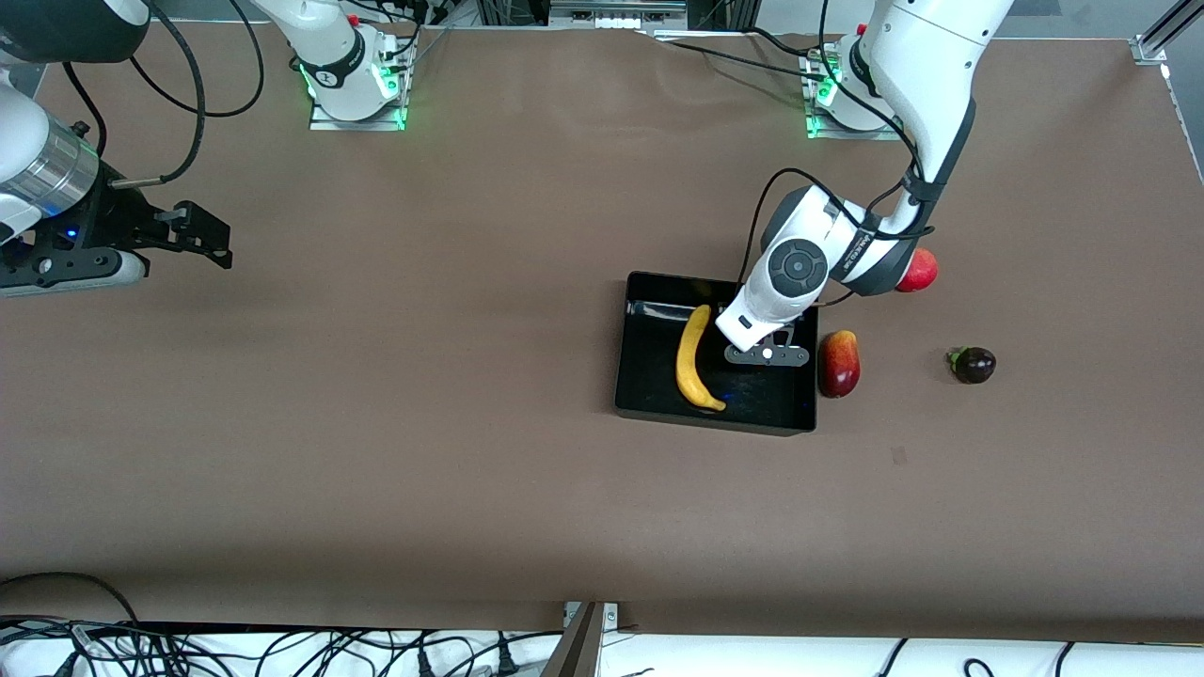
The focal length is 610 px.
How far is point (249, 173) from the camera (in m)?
1.226
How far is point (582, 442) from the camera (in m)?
1.052
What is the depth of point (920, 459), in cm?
104.2
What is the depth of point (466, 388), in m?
1.082
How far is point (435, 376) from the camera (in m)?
1.091
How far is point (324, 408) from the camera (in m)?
1.070
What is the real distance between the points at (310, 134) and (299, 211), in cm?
17.7
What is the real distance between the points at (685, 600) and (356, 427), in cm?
62.1
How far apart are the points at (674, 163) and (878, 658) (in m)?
0.936
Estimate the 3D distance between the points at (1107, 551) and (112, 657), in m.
1.587
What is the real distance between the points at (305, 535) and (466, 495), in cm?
26.6
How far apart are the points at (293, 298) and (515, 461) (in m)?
0.522
